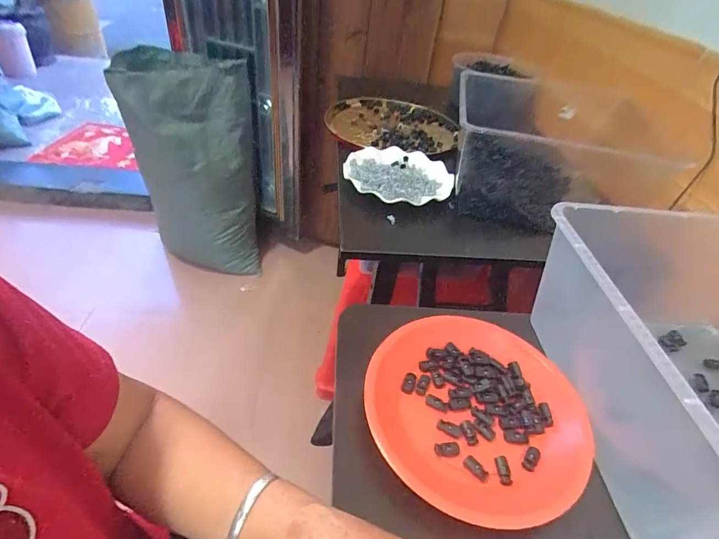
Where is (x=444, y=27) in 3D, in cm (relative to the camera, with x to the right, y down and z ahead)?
(31.8, -91.0, 148.3)

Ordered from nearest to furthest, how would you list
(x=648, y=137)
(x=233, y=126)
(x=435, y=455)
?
1. (x=435, y=455)
2. (x=648, y=137)
3. (x=233, y=126)

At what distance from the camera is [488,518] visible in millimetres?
283

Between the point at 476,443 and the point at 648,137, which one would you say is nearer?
the point at 476,443

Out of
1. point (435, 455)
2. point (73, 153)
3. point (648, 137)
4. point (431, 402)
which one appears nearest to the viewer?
point (435, 455)

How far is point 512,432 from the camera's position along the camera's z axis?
355 millimetres

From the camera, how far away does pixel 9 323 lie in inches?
8.53

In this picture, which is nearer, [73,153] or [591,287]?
[591,287]

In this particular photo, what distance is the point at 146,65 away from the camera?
3.475ft

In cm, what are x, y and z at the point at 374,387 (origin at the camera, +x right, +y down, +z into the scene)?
(1.3, 10.6, 35.6)

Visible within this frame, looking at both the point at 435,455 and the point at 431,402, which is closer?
the point at 435,455

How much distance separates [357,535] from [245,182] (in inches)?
51.47

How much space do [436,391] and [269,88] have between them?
115.1cm

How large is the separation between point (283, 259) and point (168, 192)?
585 millimetres

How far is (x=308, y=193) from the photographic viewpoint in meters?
1.514

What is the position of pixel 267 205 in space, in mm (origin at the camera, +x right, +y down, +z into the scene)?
(-370, -258, 1588)

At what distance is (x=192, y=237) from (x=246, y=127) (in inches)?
17.22

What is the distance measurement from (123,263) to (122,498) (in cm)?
148.2

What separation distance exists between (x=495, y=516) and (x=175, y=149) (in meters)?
1.159

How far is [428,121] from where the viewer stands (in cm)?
93.2

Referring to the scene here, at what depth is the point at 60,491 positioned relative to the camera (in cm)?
23.0

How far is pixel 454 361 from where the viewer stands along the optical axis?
40.2 cm

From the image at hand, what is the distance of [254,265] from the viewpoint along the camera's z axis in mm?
1563
